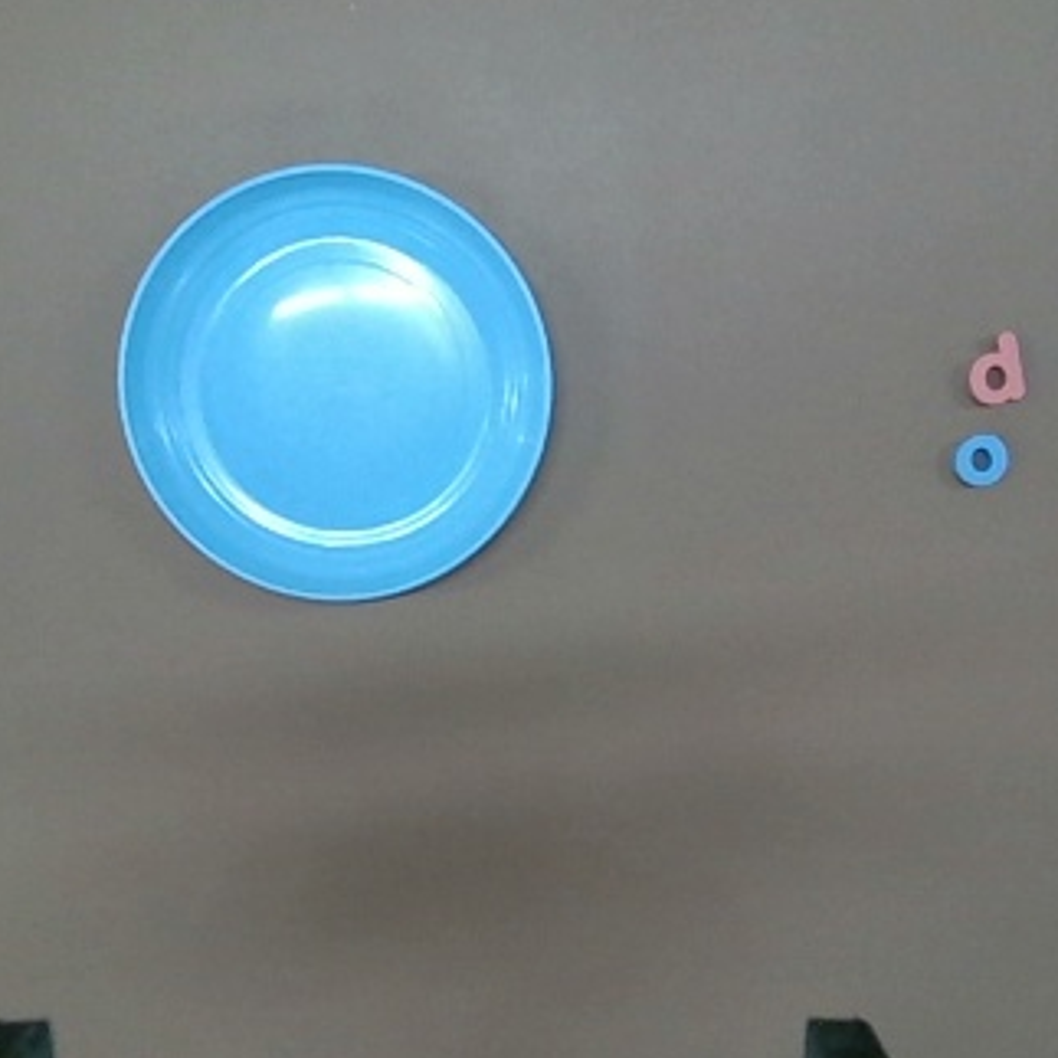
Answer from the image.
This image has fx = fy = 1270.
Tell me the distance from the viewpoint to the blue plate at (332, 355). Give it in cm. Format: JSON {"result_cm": 59.6}
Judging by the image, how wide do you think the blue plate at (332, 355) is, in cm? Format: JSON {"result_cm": 19.8}
